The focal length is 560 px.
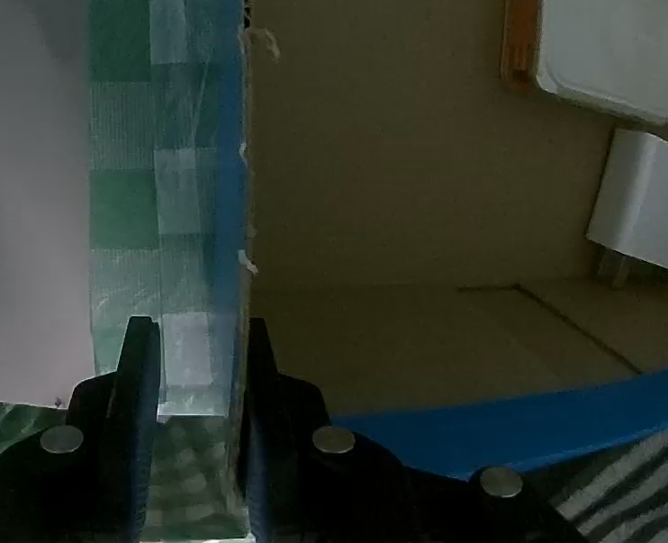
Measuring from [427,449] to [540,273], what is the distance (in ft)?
0.470

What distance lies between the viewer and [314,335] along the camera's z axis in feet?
0.547

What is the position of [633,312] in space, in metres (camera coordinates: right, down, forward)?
(0.123, 0.020, 0.202)

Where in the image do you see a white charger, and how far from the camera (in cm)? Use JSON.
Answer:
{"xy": [645, 203], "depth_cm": 20.5}

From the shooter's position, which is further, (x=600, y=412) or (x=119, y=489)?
(x=600, y=412)

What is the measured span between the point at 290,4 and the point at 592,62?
0.113 m

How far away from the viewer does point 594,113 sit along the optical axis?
0.215 m

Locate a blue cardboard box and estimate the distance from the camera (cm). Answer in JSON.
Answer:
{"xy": [384, 86], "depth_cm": 18.8}

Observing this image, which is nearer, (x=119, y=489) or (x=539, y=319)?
(x=119, y=489)

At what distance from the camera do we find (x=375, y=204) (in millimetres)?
201

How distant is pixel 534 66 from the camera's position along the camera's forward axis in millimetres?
174

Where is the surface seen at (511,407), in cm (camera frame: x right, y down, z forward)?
(4.4, 3.3, 12.6)

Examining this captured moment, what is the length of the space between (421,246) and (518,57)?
7.9 centimetres

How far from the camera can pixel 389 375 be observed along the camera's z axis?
0.147 metres

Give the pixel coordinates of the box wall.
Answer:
(236, 122)

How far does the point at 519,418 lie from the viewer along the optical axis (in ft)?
0.404

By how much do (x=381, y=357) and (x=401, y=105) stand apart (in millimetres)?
90

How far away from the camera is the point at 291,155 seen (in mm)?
187

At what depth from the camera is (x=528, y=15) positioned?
0.174 m
